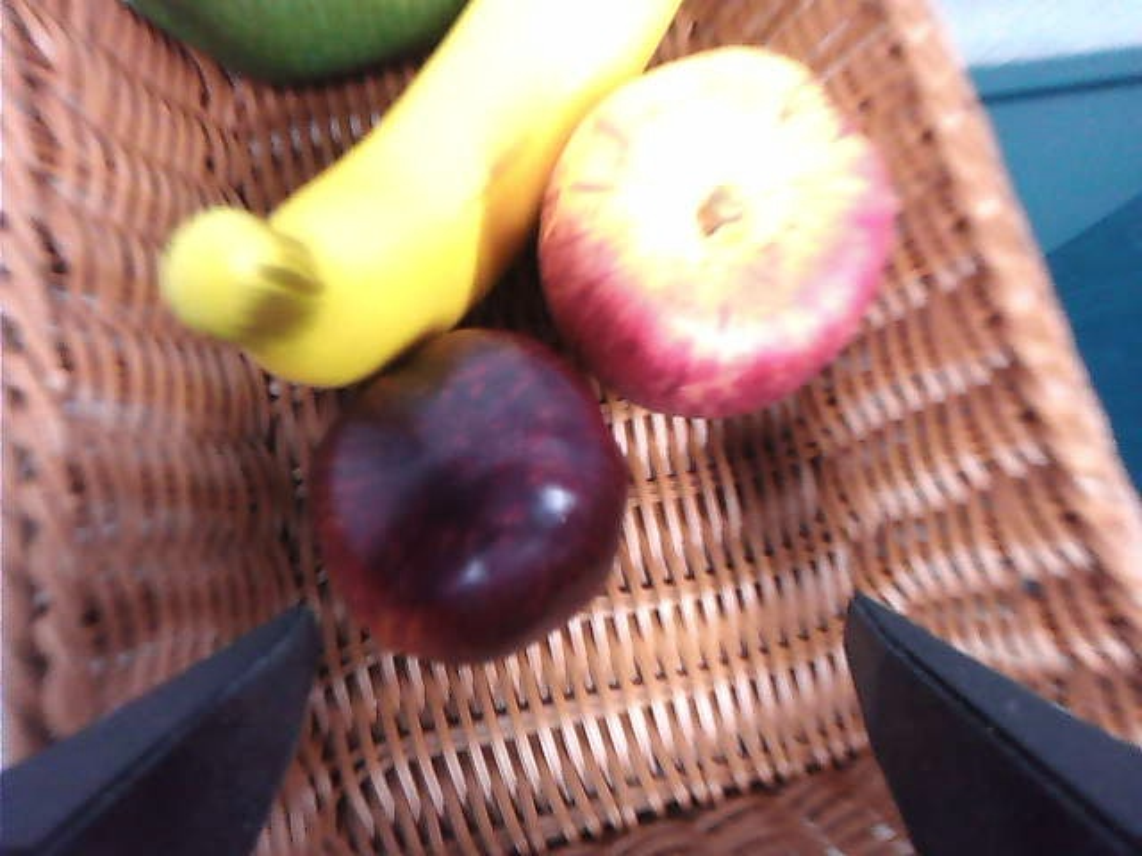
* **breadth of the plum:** 5.6 cm.
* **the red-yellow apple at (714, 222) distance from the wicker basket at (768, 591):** 9.4 cm.
